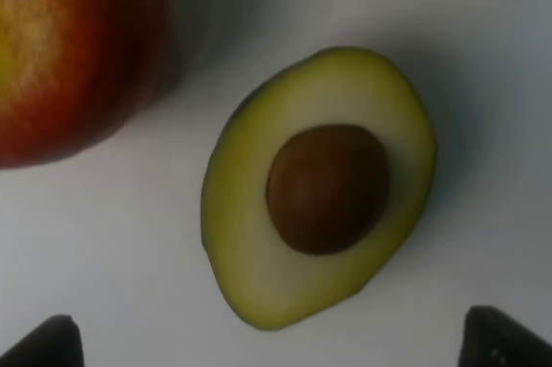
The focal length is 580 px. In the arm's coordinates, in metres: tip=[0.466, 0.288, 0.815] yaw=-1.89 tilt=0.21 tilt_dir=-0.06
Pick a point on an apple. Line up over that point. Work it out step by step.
Apple: at (41, 54)
Going straight down, the gripper lands at: (271, 258)
Offset right in the picture: about -0.053 m
Offset up in the picture: about 0.059 m
Picture right, in the arm's axes = (cos(yaw), sin(yaw)) = (cos(-1.89), sin(-1.89)) = (-0.314, -0.949)
Picture up, in the arm's axes = (-sin(yaw), cos(yaw)) = (0.949, -0.314)
Move = offset right * picture right + offset up * picture up = -0.053 * (-0.314, -0.949) + 0.059 * (0.949, -0.314) = (0.073, 0.032) m
New position = tip + move = (0.466, 0.288) + (0.073, 0.032) = (0.539, 0.320) m
Length of the move = sqrt(0.073^2 + 0.032^2) = 0.080 m
Already lined up (within 0.02 m)? 0.080 >= 0.02, so no
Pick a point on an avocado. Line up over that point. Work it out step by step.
Avocado: at (323, 184)
Going straight down, the gripper lands at: (271, 258)
Offset right in the picture: about 0.014 m
Offset up in the picture: about 0.025 m
Picture right, in the arm's axes = (cos(yaw), sin(yaw)) = (cos(-1.89), sin(-1.89)) = (-0.314, -0.949)
Picture up, in the arm's axes = (-sin(yaw), cos(yaw)) = (0.949, -0.314)
Move = offset right * picture right + offset up * picture up = 0.014 * (-0.314, -0.949) + 0.025 * (0.949, -0.314) = (0.019, -0.021) m
New position = tip + move = (0.466, 0.288) + (0.019, -0.021) = (0.485, 0.267) m
Length of the move = sqrt(0.019^2 + (-0.021)^2) = 0.028 m
Already lined up (within 0.02 m)? 0.028 >= 0.02, so no
